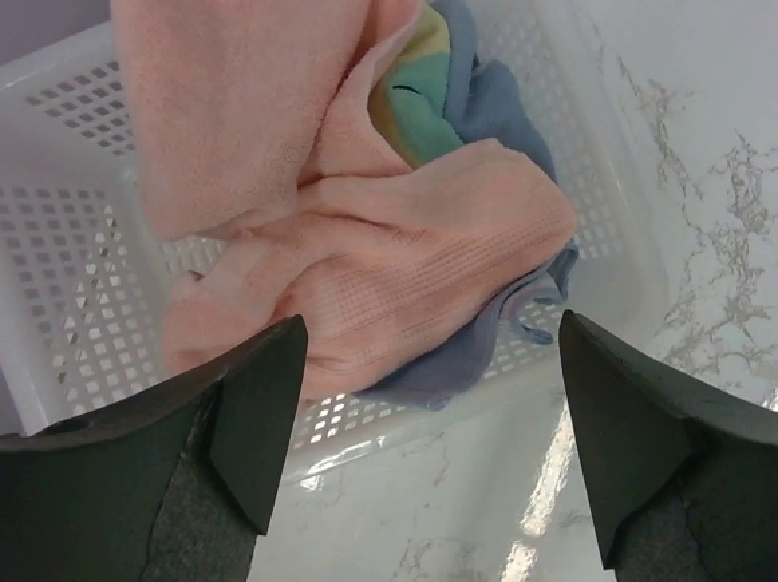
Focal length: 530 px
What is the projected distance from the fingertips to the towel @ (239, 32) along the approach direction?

162 millimeters more.

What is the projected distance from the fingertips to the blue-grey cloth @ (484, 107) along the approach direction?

174 millimeters more.

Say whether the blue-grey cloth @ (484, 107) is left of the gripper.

Nope

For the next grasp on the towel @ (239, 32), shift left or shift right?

Left.

